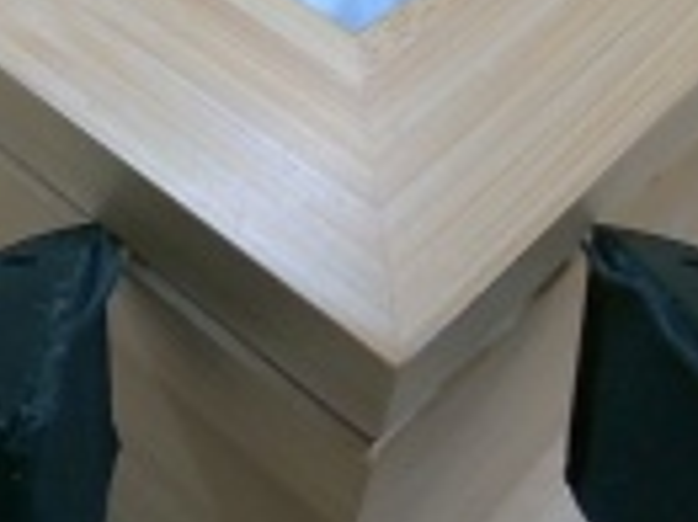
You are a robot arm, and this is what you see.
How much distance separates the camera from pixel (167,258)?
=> About 88mm.
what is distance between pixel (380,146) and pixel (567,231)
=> About 16mm.
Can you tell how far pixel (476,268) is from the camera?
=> About 85mm.
